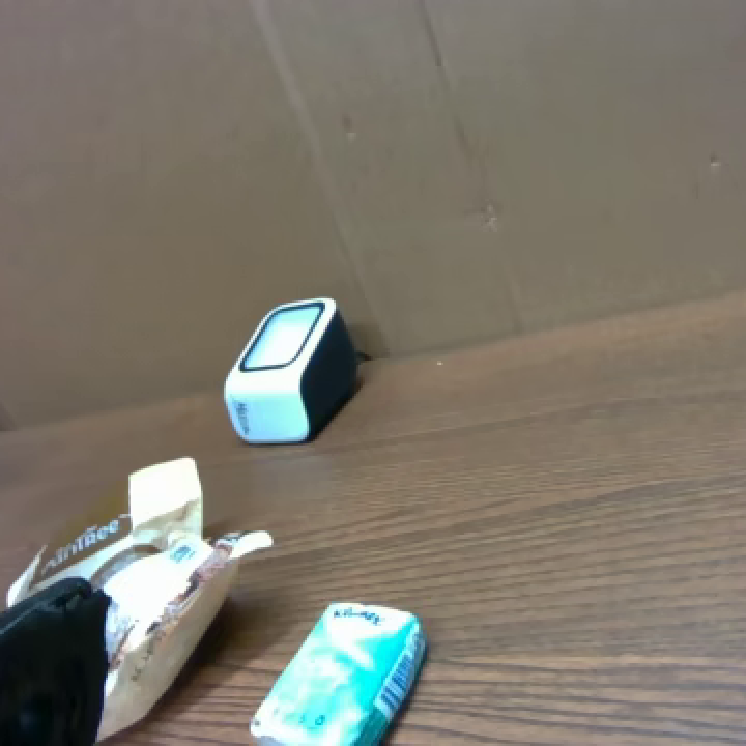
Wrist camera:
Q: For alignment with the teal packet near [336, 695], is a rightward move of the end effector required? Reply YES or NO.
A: NO
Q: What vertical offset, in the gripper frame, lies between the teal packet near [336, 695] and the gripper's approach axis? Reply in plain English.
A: Roughly 7.1 inches down.
